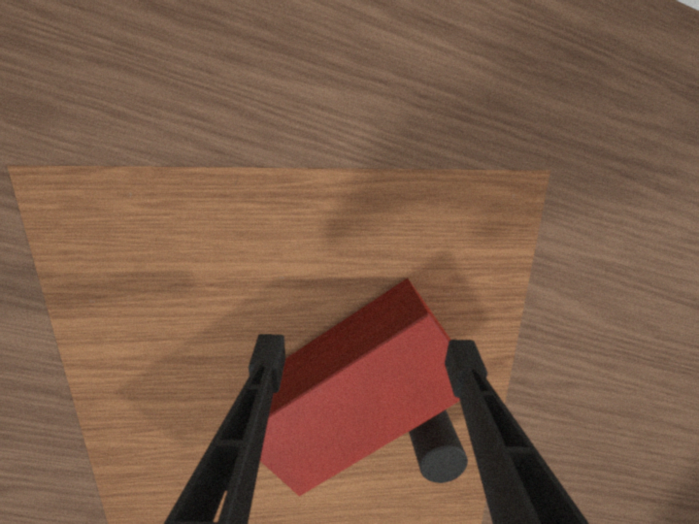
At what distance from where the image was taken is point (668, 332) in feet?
0.793

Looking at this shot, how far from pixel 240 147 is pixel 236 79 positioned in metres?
0.030

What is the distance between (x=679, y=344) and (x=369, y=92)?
0.816ft

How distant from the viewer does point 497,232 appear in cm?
20.8

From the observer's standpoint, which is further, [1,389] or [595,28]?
[1,389]

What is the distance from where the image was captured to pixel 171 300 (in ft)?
0.676

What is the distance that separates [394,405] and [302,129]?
14.0 cm

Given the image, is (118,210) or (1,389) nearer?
(118,210)

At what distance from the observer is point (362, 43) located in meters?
0.172

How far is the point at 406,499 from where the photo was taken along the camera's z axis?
0.895 ft

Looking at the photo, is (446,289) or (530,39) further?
(446,289)

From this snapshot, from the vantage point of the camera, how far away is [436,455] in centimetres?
20.9

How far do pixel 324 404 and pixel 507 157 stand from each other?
0.498 feet

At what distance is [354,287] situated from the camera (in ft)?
0.697

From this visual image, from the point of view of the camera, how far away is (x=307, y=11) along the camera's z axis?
0.166m

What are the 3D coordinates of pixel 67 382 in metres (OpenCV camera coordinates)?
(-0.159, 0.068, 0.219)

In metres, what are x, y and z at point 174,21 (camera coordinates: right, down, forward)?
(-0.074, -0.101, 0.163)

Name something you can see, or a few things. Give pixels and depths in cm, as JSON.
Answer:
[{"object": "block", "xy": [357, 389], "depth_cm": 18.4}, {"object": "cylinder", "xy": [439, 449], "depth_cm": 20.8}]
